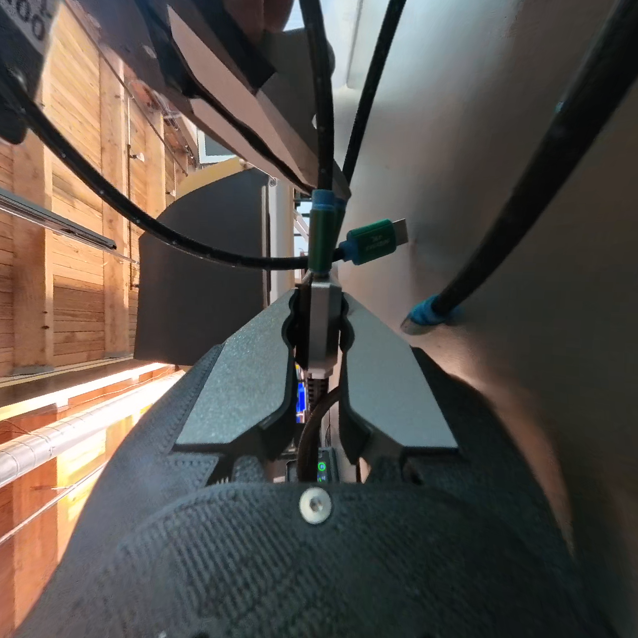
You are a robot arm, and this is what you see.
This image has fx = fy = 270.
Q: Depth reading at the spot at (425, 47) (mm)?
A: 135
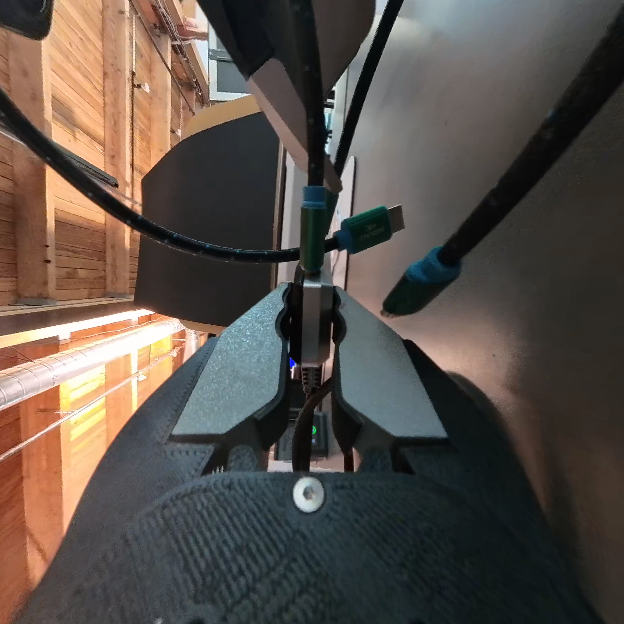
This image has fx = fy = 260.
Q: Depth reading at the spot at (133, 343) (mm)?
A: 3153
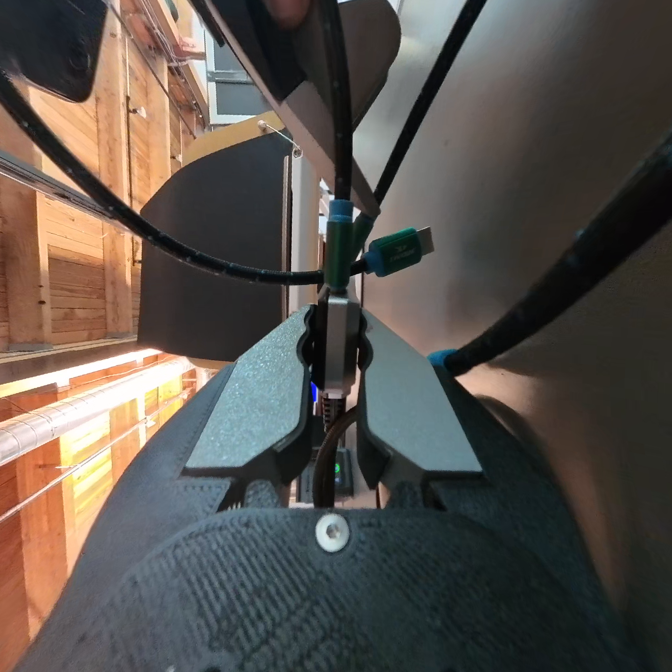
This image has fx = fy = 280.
Q: Depth reading at the spot at (526, 123) (mm)?
A: 104
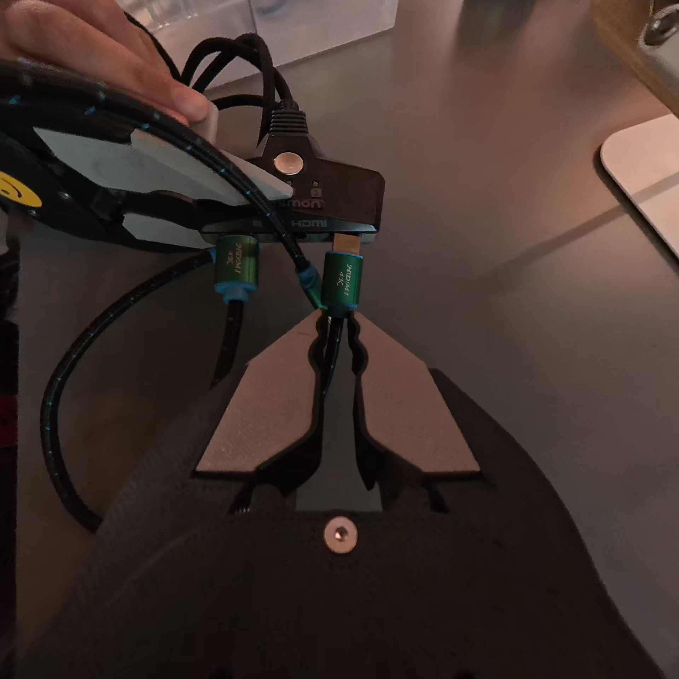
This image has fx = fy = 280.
Q: Depth reading at the spot at (598, 11) (mm)?
A: 157
